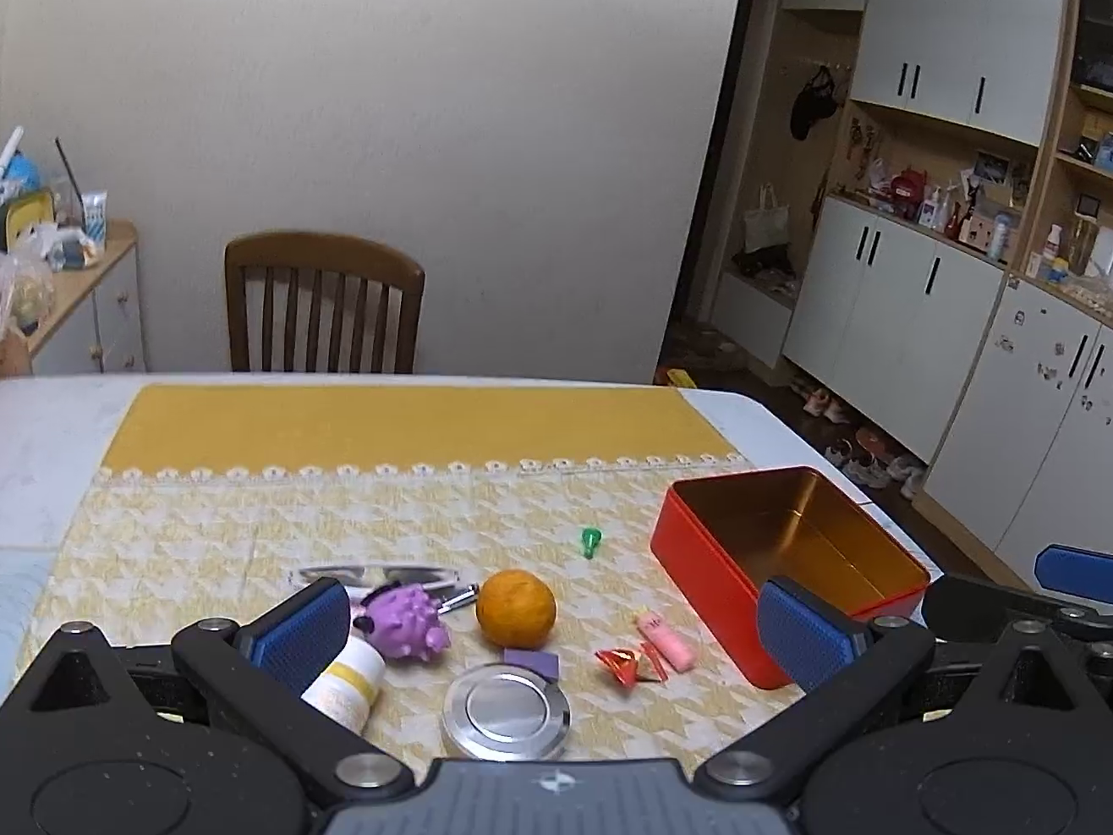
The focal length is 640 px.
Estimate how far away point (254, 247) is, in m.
1.154
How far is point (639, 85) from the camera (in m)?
1.291
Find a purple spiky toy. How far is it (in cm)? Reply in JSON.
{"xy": [404, 619], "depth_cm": 37.5}
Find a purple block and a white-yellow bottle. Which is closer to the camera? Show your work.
Purple block: at (533, 662), depth ≈ 39.7 cm
White-yellow bottle: at (347, 683), depth ≈ 32.2 cm
Depths: 32.2 < 39.7
Answer: white-yellow bottle
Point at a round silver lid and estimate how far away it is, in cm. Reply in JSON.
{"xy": [504, 712], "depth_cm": 34.7}
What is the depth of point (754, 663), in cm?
41.9
